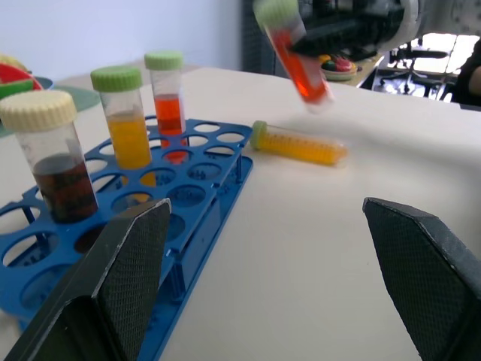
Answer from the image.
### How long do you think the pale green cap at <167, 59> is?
About 33 mm, I think.

